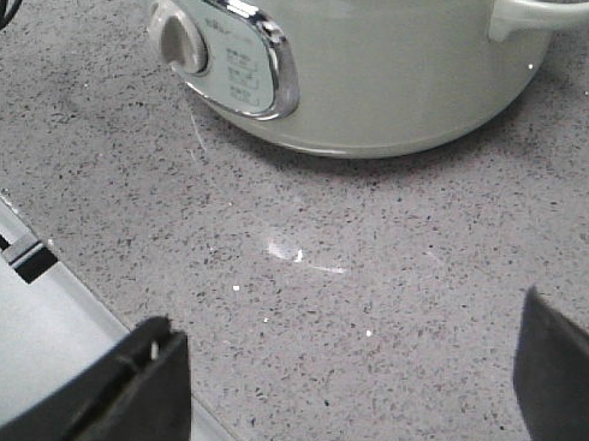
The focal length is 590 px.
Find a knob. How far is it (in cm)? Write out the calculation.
Position in the image: (177, 41)
Edges: (153, 3), (197, 72)
Span in the image = √((197 - 153)² + (72 - 3)²) = 82 px
Actual span ≈ 3.9 cm
Distance from the camera = focal length · actual span / span in the image = 590 · 3.9 / 82 = 28.1 cm
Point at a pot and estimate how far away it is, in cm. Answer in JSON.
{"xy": [329, 57], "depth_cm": 26.7}
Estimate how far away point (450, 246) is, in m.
0.327
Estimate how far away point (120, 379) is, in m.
0.089
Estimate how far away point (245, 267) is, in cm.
31.9
